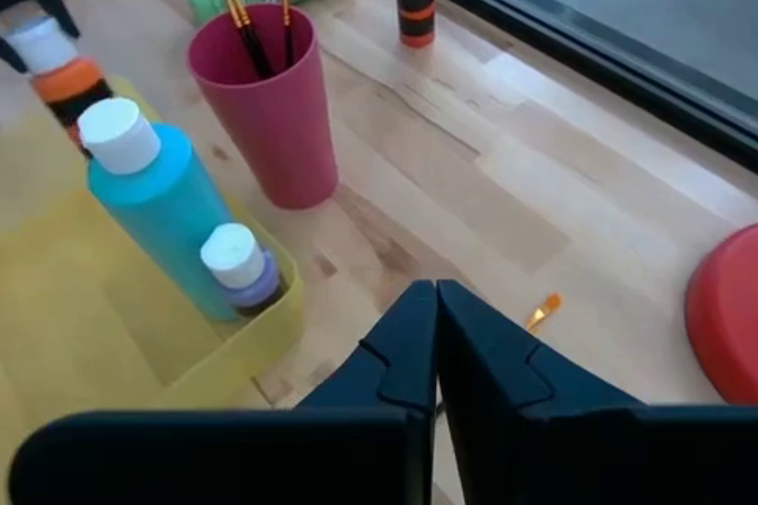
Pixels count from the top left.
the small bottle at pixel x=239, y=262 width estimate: 0.028 m.
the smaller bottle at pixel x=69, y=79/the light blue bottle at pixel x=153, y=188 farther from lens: The smaller bottle.
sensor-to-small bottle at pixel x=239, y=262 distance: 0.244 m.
